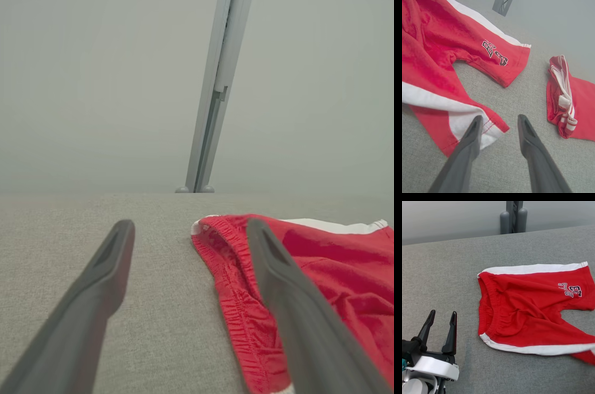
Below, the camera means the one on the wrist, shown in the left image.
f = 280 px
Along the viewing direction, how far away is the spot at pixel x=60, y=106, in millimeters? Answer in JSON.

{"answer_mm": 568}

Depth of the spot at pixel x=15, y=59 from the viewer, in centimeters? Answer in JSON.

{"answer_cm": 50.7}

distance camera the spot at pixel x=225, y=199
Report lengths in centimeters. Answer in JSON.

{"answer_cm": 44.5}

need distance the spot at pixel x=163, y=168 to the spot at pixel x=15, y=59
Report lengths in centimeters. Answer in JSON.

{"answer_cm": 36.6}

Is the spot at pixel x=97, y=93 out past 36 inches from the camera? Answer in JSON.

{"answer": false}

